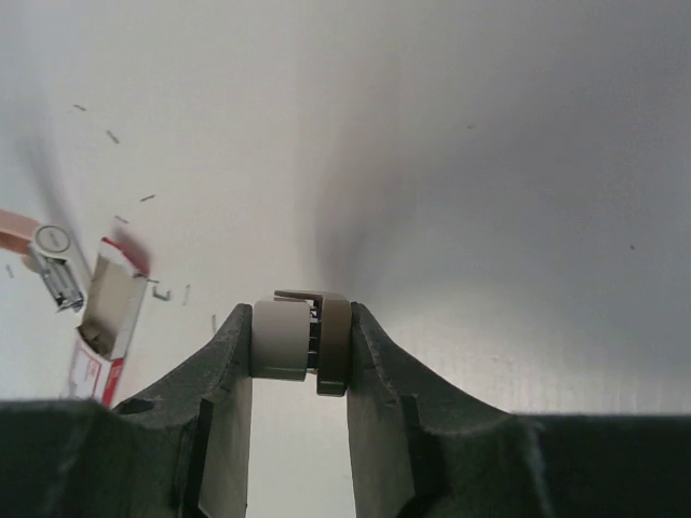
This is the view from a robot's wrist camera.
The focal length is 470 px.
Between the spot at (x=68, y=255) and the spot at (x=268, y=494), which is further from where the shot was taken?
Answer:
spot at (x=68, y=255)
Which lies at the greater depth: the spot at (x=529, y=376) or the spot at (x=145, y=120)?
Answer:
spot at (x=145, y=120)
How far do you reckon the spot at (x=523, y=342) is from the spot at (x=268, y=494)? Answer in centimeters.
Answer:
15.5
